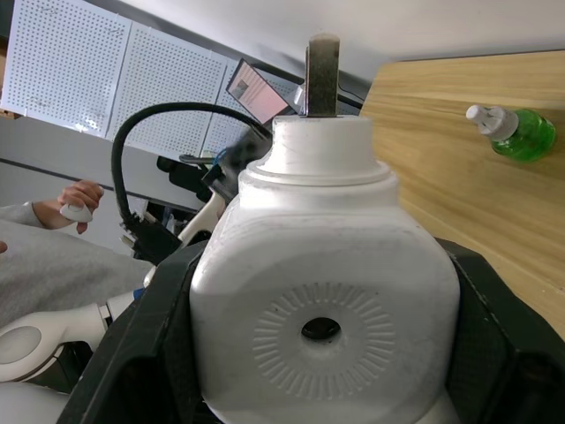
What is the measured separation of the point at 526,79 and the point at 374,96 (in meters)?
0.315

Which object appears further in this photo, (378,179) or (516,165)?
(516,165)

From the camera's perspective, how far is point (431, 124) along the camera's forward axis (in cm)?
46.0

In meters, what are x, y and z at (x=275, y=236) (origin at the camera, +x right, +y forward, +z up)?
(-0.002, 0.065, -0.005)

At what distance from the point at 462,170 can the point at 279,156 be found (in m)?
0.379

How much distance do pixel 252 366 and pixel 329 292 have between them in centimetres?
2.3

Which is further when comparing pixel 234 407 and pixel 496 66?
pixel 496 66

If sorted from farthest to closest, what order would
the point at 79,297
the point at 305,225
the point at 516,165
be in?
the point at 79,297 > the point at 516,165 > the point at 305,225

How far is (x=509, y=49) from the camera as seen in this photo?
0.398 m

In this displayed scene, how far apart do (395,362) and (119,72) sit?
139.9cm

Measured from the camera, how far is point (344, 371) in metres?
0.074

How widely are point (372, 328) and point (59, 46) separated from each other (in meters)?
1.444

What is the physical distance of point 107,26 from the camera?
1142 millimetres

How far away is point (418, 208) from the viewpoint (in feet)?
1.456

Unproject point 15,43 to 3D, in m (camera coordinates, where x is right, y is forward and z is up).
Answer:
(-0.885, 1.110, 0.554)

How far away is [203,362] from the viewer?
7.2 centimetres

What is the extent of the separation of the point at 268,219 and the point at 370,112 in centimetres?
62.3

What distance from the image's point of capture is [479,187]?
1.182 ft

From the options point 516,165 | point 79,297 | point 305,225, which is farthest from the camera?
point 79,297

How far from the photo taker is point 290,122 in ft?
0.224

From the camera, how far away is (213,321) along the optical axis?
68 millimetres

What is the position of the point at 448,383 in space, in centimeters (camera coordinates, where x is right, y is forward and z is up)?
(3.7, 7.6, -3.8)

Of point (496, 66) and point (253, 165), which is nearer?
point (253, 165)
